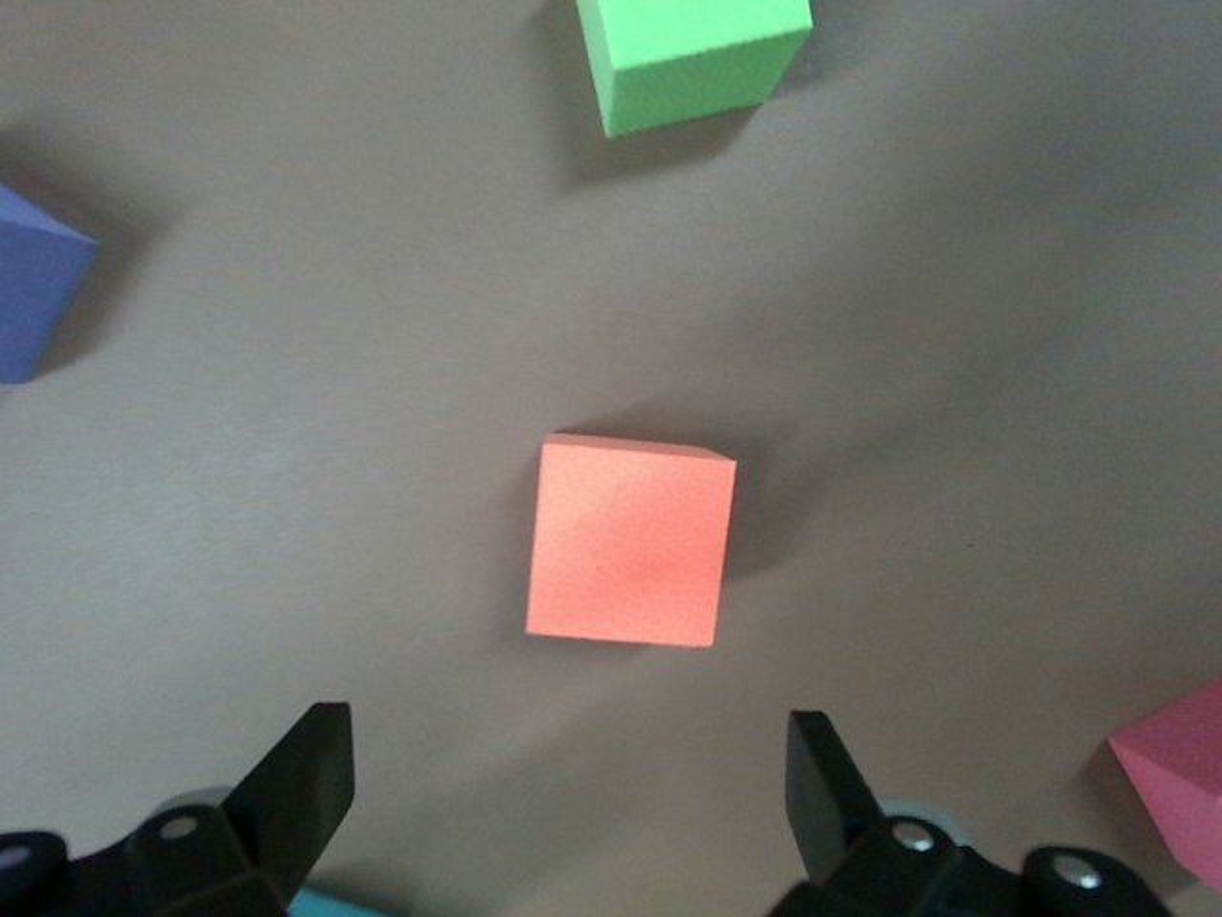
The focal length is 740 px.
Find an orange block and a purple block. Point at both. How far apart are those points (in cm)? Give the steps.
Orange block: pixel (631, 541), depth ≈ 22.6 cm
Purple block: pixel (29, 277), depth ≈ 24.5 cm
Offset in the image plane ≈ 21.8 cm
Depth offset = 24.5 - 22.6 = 1.9 cm
Total distance = √(offset in the image plane² + depth offset²) = √(21.8² + 1.9²) = 21.9 cm
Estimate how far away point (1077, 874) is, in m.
0.094
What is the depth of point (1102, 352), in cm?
28.8
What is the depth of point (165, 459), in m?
0.276
